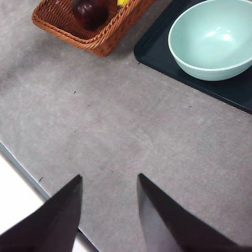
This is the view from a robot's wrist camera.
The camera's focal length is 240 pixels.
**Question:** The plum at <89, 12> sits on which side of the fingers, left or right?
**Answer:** left

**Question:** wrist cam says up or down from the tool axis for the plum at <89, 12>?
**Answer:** up

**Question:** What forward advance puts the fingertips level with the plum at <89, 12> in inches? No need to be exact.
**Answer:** 15 in

